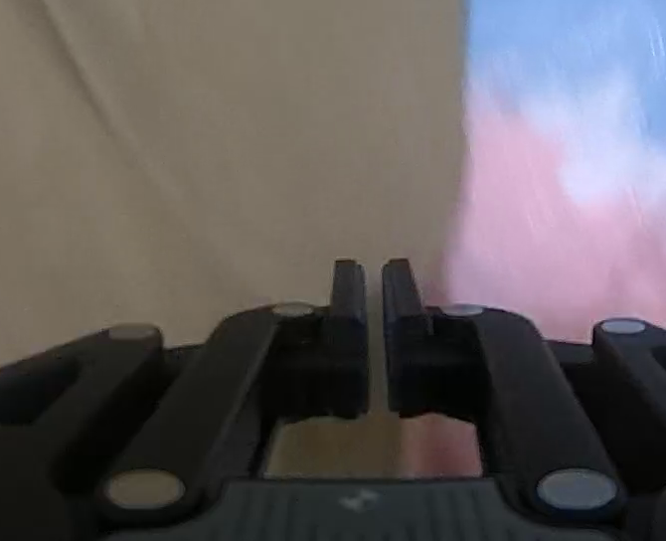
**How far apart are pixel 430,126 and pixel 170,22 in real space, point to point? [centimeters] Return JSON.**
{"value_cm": 12.7}

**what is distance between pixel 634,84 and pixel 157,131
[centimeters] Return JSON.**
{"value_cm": 19.7}

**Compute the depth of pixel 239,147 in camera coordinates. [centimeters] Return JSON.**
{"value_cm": 28.9}

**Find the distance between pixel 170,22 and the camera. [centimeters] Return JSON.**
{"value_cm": 30.9}

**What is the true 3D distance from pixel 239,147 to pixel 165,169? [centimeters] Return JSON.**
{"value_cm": 3.1}

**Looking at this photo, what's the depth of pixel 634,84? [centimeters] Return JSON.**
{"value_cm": 27.4}

